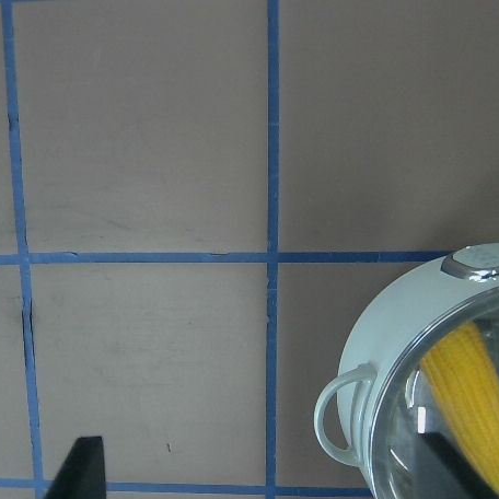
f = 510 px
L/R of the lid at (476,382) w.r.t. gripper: Right
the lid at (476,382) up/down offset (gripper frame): Down by 55 mm
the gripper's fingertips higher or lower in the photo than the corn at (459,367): Lower
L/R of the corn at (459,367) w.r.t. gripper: Right
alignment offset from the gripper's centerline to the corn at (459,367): Right by 171 mm, down by 43 mm
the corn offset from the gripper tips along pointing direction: 216 mm
